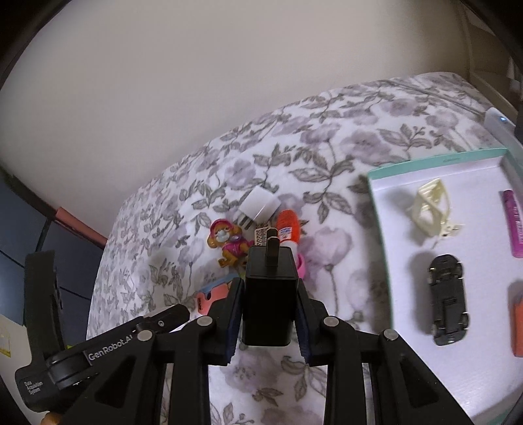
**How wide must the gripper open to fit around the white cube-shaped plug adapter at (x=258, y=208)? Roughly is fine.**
4 cm

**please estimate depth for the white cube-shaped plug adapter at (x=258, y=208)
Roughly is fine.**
25 cm

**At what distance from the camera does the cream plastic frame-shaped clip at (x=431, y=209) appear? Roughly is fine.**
13 cm

